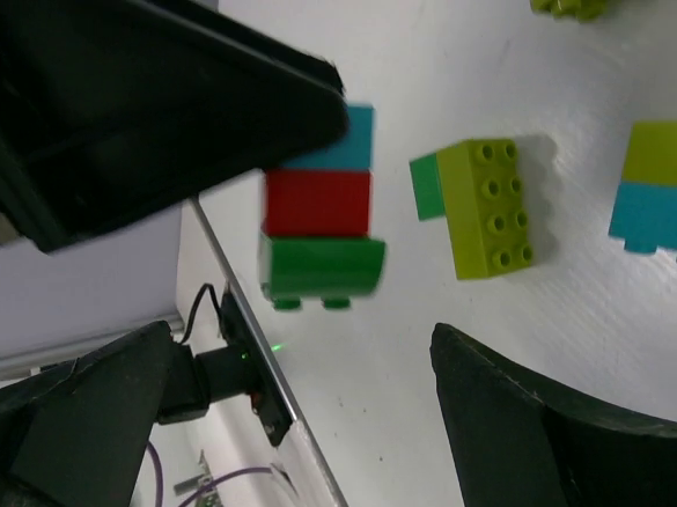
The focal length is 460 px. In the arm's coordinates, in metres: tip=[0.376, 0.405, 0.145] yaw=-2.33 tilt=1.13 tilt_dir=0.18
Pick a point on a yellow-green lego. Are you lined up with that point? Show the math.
Yellow-green lego: at (480, 179)
Where the gripper would land, going straight down: (547, 273)
Error right in the image ≈ -0.021 m
Error up in the image ≈ 0.042 m
Image right, in the arm's axes = (cos(yaw), sin(yaw)) = (cos(-2.33), sin(-2.33)) = (-0.688, -0.725)
Image up, in the arm's axes = (-sin(yaw), cos(yaw)) = (0.725, -0.688)
Move = error right × image right + error up × image up = -0.021 × (-0.688, -0.725) + 0.042 × (0.725, -0.688) = (0.045, -0.014) m
Target = tip + move = (0.376, 0.405) + (0.045, -0.014) = (0.421, 0.391) m
Length of the move = √(0.045² + (-0.014)²) = 0.047 m
Lined up (within 0.02 m)? 0.047 ≥ 0.02, so no
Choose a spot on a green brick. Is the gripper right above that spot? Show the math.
Green brick: at (333, 271)
Where the gripper would land, going straight down: (547, 273)
Error right in the image ≈ 0.015 m, after correcting for the viewing angle (in raw pixels, the point is left of the landing spot)
Error up in the image ≈ 0.024 m
Image right, in the arm's axes = (cos(yaw), sin(yaw)) = (cos(-2.33), sin(-2.33)) = (-0.688, -0.725)
Image up, in the arm's axes = (-sin(yaw), cos(yaw)) = (0.725, -0.688)
Move = error right × image right + error up × image up = 0.015 × (-0.688, -0.725) + 0.024 × (0.725, -0.688) = (0.007, -0.027) m
Target = tip + move = (0.376, 0.405) + (0.007, -0.027) = (0.383, 0.378) m
Length of the move = √(0.007² + (-0.027)²) = 0.028 m
Lined up (within 0.02 m)? 0.028 ≥ 0.02, so no
